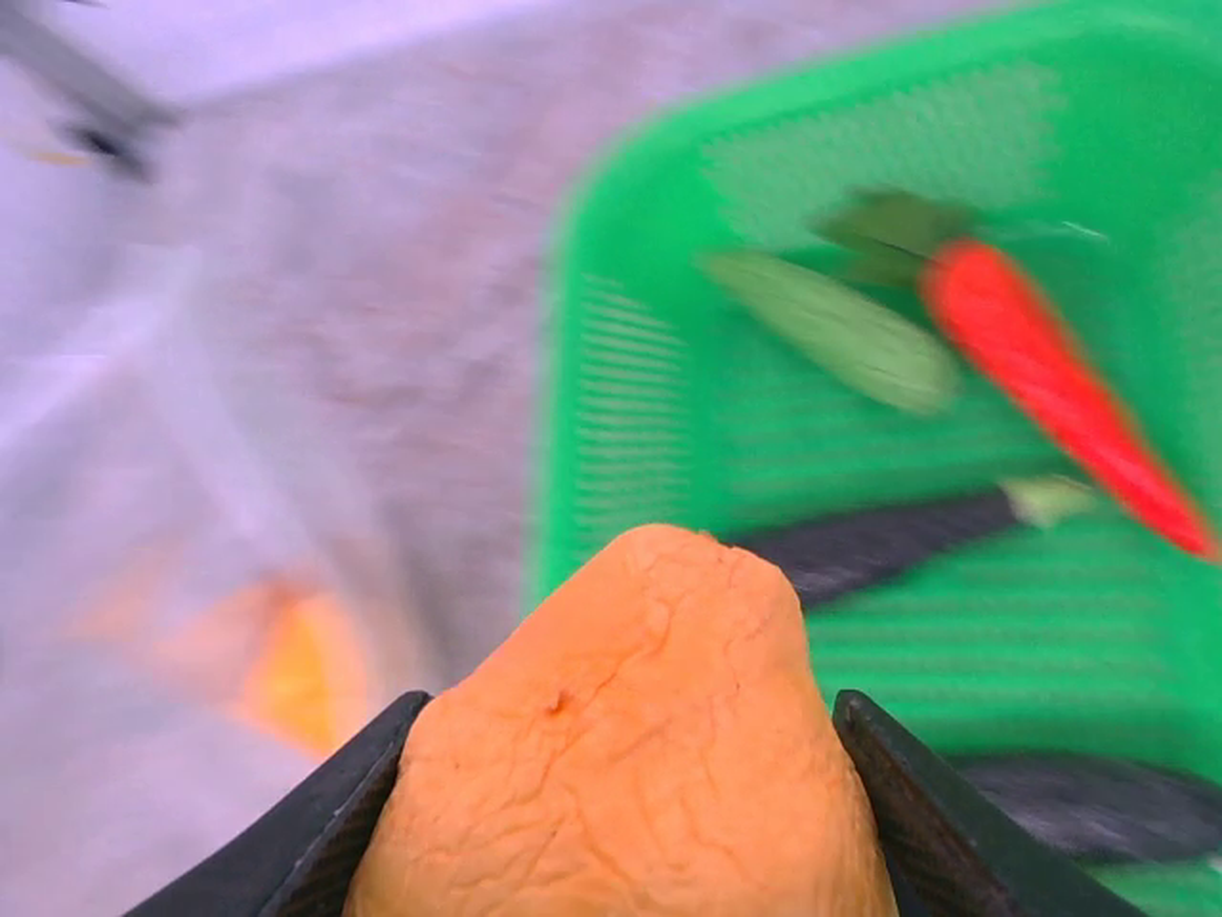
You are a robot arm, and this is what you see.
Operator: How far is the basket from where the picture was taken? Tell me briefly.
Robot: Estimated at 0.277 m.
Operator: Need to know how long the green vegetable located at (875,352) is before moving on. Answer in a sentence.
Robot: It's about 0.128 m long.
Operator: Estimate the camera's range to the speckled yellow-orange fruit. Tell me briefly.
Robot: Maybe 0.072 m.
